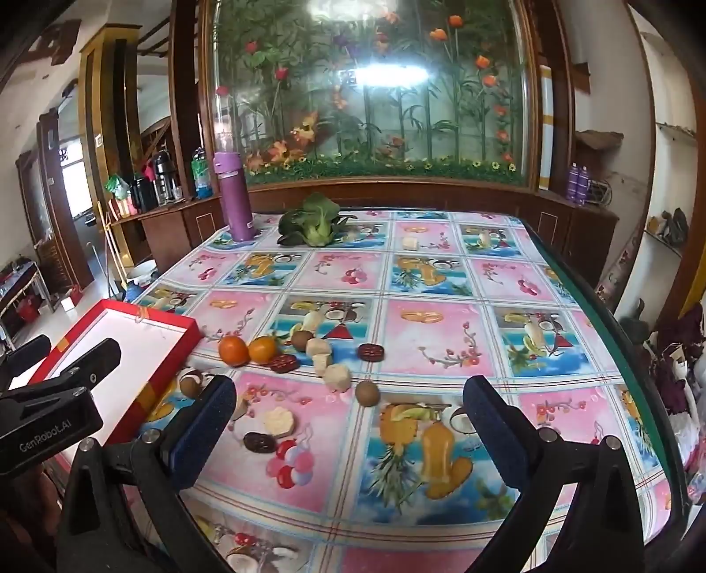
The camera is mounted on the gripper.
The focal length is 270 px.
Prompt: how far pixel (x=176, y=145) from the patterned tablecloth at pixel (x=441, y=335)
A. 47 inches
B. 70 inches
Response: B.

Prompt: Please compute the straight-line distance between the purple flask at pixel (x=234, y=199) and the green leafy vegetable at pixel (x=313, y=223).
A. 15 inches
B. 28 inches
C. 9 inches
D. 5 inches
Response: C.

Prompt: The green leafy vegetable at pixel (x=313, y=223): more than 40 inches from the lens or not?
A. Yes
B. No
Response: B.

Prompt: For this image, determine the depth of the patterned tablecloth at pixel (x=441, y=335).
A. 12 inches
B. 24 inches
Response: A.

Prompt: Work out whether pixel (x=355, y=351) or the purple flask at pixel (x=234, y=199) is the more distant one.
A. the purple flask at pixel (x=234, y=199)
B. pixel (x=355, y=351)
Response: A.

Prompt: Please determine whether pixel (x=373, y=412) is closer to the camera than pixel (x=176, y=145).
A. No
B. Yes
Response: B.

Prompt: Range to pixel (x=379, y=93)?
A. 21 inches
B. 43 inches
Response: B.

